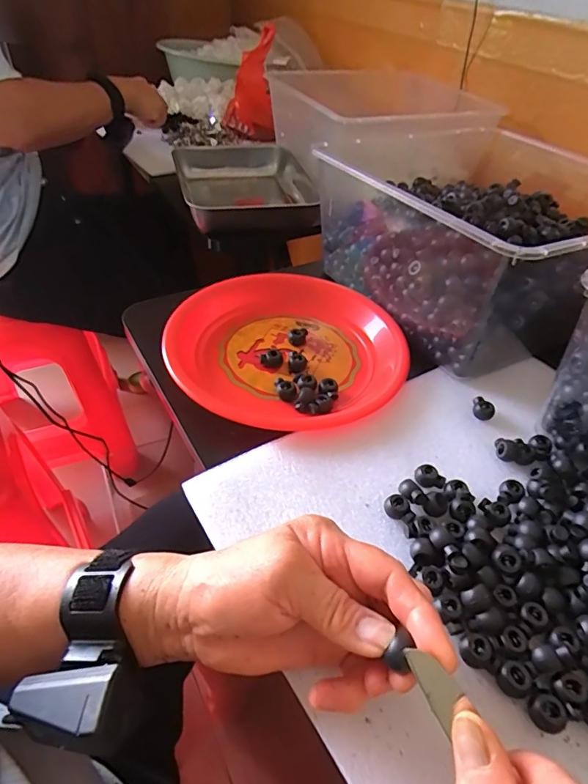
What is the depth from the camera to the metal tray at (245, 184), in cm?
79.9
